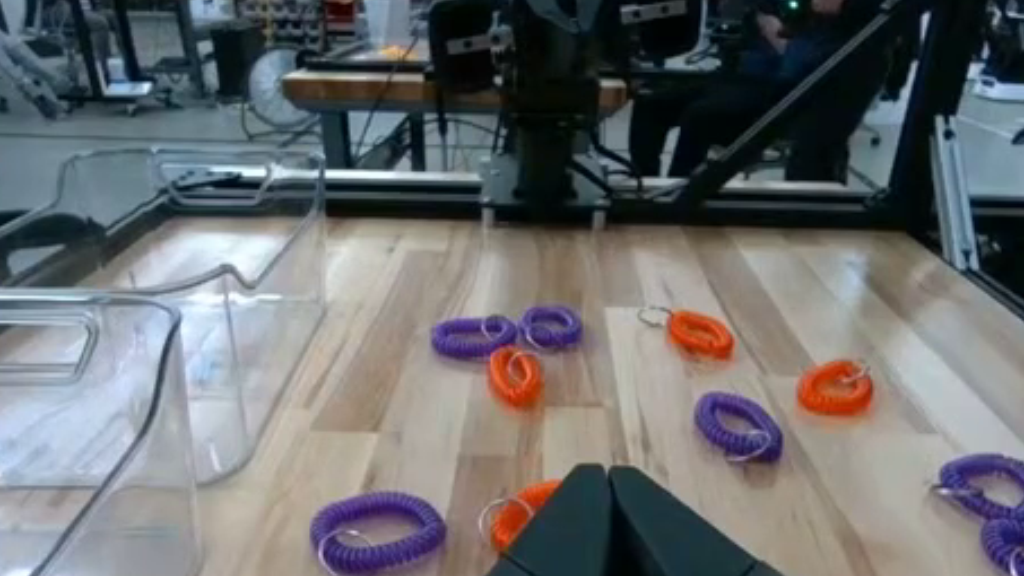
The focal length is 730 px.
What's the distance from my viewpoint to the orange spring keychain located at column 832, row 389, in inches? 17.0 in
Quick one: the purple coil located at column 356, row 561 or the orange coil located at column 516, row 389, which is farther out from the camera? The orange coil
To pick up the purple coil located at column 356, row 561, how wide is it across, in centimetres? 5.3 cm
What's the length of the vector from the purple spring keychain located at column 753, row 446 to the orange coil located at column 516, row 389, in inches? 5.2 in
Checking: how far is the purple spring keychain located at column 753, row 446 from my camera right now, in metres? 0.374 m
